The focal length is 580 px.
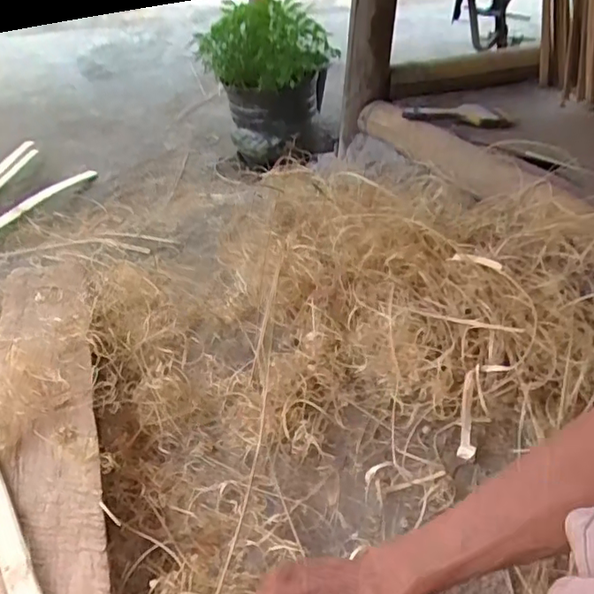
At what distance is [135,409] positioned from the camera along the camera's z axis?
0.740m

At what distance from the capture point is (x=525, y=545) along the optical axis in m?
0.402

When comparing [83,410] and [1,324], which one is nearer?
[83,410]

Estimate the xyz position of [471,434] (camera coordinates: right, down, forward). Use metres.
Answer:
(0.218, 0.172, 0.719)

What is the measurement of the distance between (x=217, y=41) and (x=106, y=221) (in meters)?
0.484

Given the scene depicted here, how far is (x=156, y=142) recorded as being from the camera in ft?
5.328

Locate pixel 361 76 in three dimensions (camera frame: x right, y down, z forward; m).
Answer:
(0.130, -0.440, 1.147)

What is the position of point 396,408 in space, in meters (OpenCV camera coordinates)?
(0.130, 0.146, 0.752)

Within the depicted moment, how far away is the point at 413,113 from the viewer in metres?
1.137

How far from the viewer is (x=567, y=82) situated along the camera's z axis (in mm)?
1277

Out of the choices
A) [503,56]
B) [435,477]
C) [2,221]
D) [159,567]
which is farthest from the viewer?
[503,56]

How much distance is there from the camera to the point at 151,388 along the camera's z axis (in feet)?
2.388

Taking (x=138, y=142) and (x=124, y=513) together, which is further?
(x=138, y=142)

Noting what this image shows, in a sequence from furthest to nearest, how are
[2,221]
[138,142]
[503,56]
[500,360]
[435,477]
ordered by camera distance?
[138,142] > [503,56] > [2,221] > [500,360] > [435,477]

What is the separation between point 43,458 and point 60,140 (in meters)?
1.132

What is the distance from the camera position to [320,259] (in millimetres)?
939

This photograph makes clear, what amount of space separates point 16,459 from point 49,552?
0.397 ft

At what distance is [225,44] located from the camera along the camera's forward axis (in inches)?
51.56

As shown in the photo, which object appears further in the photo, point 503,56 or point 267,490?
point 503,56

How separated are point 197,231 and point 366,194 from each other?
0.410 m

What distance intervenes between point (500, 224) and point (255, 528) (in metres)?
0.550

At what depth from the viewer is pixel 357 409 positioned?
75.8 centimetres

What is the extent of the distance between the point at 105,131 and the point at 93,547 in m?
1.393
